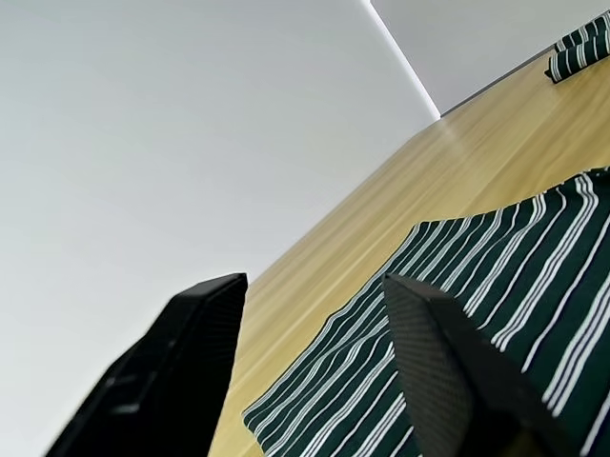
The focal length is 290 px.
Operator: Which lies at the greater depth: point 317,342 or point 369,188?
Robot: point 369,188
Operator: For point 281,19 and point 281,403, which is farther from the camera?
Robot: point 281,19
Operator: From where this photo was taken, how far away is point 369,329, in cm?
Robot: 26.8 centimetres
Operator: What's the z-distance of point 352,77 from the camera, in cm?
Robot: 81.2 centimetres
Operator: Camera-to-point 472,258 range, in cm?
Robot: 24.7 centimetres
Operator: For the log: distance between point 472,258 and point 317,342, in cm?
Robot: 17.3 centimetres
